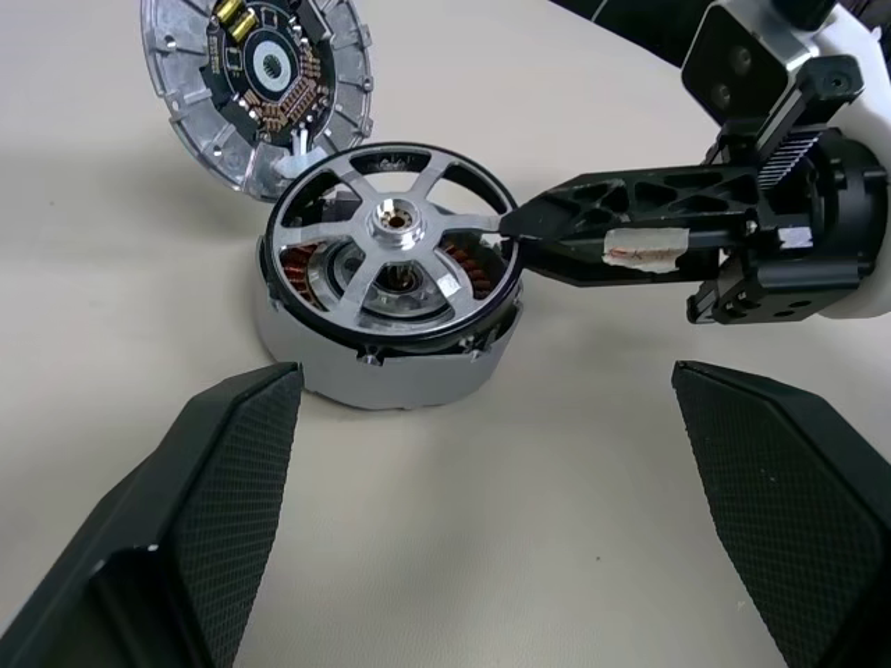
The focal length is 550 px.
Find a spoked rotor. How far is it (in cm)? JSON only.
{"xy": [394, 238], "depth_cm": 17.1}
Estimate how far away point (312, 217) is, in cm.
19.4
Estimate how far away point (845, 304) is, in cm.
17.0
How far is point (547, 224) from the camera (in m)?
0.166
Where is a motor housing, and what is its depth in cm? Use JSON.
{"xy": [372, 373], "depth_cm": 16.4}
